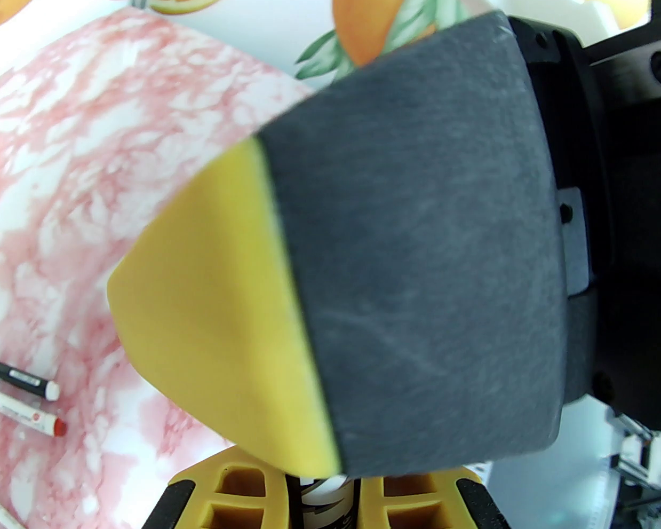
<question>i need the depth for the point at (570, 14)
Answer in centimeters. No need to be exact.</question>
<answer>About 30 centimeters</answer>
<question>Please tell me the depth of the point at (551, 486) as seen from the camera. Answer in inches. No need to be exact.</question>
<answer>About 14 inches</answer>
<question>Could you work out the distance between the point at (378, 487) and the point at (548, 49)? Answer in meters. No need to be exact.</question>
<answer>About 0.09 meters</answer>
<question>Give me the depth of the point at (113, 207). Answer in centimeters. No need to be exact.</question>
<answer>About 29 centimeters</answer>
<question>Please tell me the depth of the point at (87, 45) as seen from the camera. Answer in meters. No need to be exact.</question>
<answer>About 0.37 meters</answer>
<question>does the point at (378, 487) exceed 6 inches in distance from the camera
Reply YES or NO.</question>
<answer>NO</answer>
